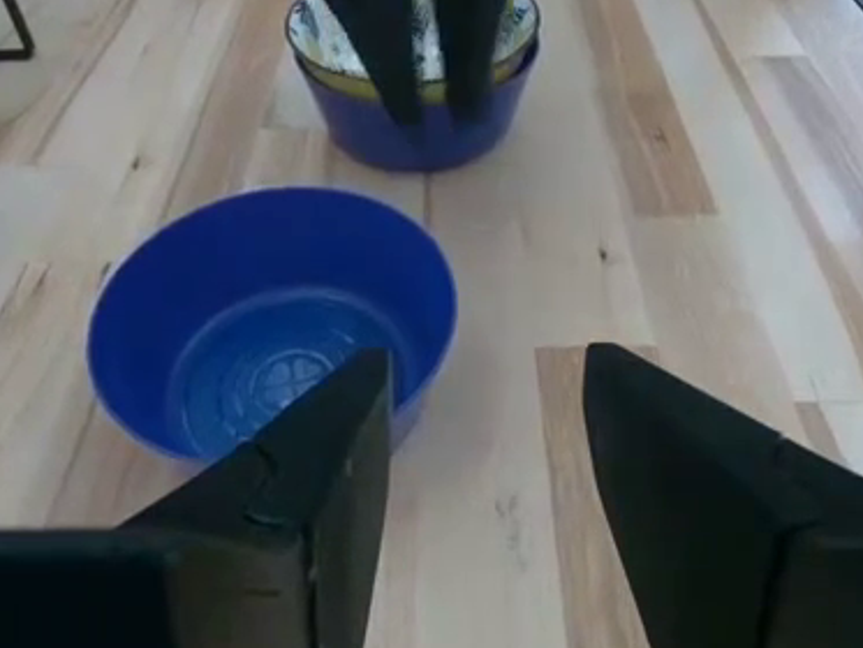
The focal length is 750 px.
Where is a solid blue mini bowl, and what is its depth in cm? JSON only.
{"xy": [294, 276], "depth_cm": 29.3}
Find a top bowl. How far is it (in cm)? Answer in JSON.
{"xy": [325, 52], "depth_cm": 34.8}
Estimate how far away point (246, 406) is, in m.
0.268
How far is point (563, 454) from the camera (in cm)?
25.5
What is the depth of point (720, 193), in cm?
35.0
